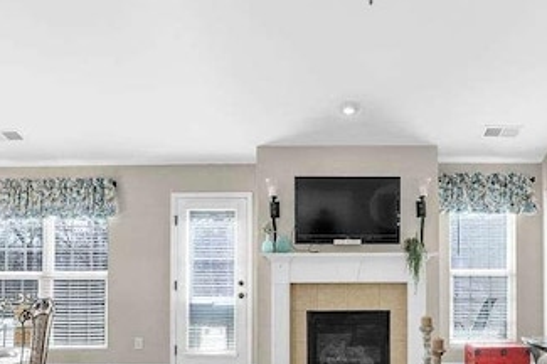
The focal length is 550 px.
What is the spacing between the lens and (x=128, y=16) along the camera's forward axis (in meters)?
4.43

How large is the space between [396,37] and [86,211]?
406 cm

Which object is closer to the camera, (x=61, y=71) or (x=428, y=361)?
(x=428, y=361)

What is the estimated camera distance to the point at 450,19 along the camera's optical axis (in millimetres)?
4218

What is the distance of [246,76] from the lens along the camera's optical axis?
5027 millimetres

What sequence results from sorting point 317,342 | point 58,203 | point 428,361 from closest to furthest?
point 428,361
point 317,342
point 58,203

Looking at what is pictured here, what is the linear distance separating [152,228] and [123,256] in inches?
18.7

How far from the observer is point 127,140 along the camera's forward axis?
6.22 metres

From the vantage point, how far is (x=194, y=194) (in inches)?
257

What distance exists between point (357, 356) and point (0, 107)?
14.1 feet

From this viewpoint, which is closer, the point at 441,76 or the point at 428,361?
the point at 428,361

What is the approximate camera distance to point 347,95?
520cm

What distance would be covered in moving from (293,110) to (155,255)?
8.03ft

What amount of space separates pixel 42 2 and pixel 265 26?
1.61 metres

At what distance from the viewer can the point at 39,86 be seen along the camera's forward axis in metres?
5.36

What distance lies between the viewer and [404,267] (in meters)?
5.54

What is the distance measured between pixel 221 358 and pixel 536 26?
15.3 feet

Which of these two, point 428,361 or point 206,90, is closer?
point 428,361

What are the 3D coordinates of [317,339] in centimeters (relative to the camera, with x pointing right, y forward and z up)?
(47, 563, -167)

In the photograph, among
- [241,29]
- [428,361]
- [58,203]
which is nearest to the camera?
[428,361]

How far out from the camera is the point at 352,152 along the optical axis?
5930 mm

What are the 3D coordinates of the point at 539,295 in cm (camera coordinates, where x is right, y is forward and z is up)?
(304, 585, -128)

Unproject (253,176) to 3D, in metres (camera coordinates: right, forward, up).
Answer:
(-0.22, 6.50, 0.05)
